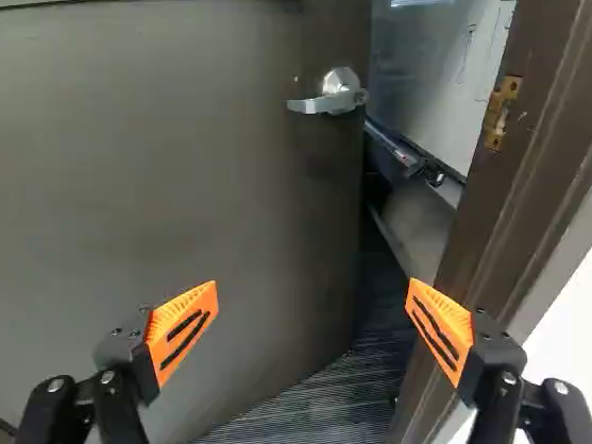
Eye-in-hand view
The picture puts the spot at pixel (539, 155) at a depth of 20.1 centimeters.
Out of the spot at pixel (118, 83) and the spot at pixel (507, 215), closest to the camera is the spot at pixel (507, 215).
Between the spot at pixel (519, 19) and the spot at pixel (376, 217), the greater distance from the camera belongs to the spot at pixel (376, 217).
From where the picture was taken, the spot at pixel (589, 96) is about 16.0 centimeters away.
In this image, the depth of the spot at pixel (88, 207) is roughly 40.2 centimeters.
